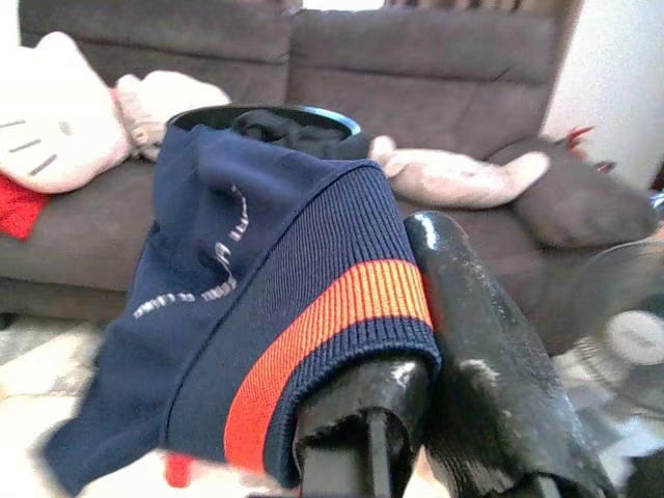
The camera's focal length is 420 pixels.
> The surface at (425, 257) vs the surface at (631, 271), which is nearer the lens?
surface at (425, 257)
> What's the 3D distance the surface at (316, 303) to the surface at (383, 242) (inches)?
0.6
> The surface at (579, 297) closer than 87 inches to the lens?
Yes
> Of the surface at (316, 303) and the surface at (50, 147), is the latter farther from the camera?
Yes
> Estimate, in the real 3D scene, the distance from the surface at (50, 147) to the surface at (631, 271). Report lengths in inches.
49.3
